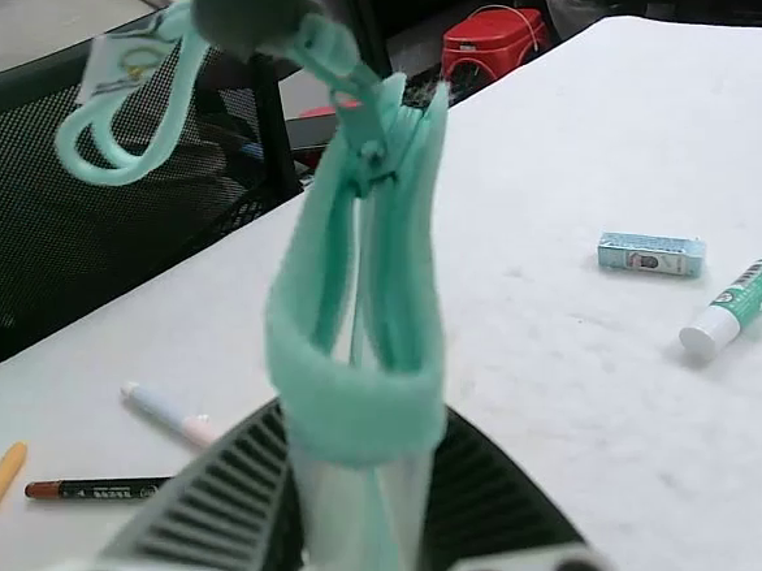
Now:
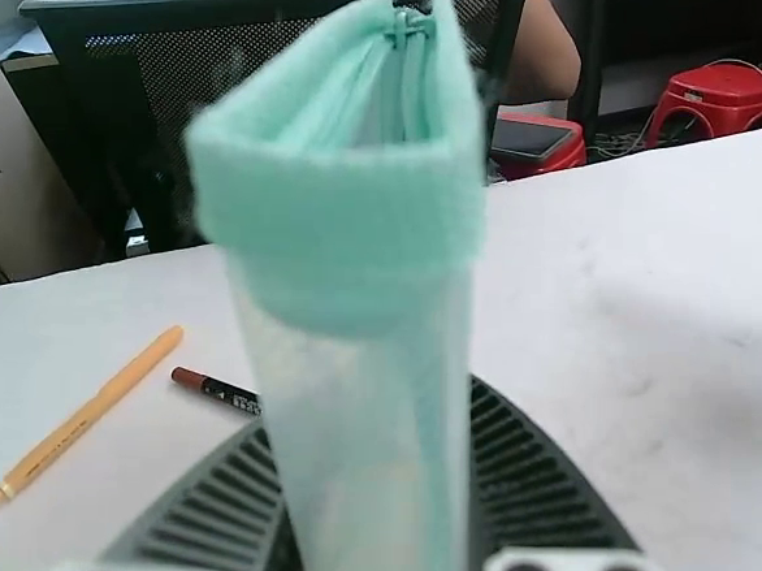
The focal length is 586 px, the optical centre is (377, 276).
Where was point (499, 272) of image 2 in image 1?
hidden
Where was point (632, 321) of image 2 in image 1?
hidden
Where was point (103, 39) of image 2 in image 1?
out of view
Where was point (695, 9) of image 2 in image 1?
out of view
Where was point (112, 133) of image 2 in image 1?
out of view
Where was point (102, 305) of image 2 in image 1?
out of view
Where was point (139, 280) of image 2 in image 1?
out of view
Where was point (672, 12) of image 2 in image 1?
out of view
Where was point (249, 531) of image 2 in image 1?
on the gripper
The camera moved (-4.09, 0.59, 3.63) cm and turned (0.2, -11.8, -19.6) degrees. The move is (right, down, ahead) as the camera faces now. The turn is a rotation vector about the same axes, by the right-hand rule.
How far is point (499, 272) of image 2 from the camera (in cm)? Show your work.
Same point in image 1: hidden, so can't triangulate
Depth by eye ≈ 37.5 cm
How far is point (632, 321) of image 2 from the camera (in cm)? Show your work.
Same point in image 1: hidden, so can't triangulate
Depth by eye ≈ 32.1 cm
